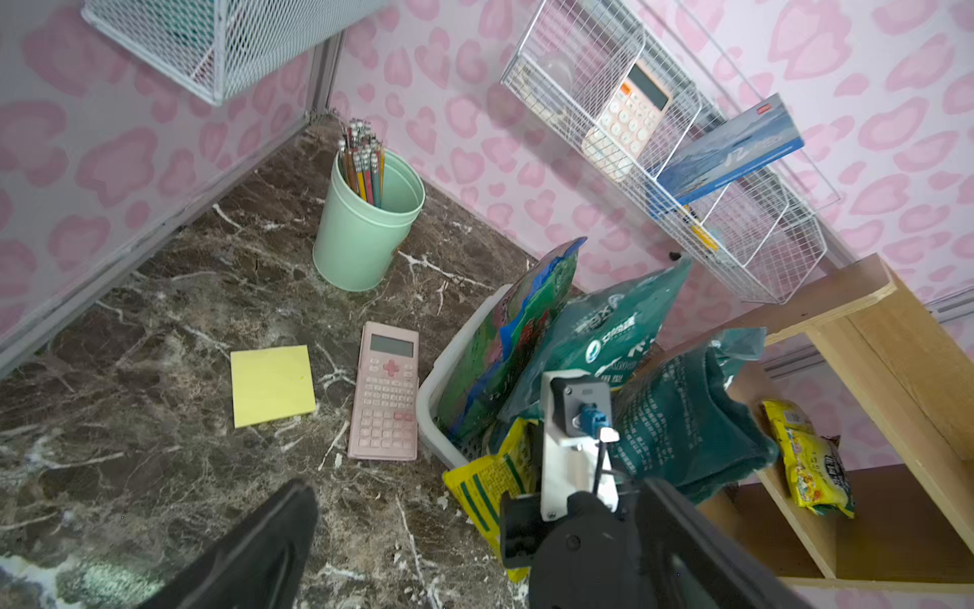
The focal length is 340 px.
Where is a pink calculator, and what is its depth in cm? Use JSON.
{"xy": [383, 411], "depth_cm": 41.4}
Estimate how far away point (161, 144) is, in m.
0.389
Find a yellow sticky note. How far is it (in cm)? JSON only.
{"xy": [272, 373], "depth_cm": 37.9}
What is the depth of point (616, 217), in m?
0.701
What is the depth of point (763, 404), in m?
0.586
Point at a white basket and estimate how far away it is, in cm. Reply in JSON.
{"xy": [214, 45], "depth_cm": 21.8}
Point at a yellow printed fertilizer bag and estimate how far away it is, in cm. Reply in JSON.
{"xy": [502, 472], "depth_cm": 28.8}
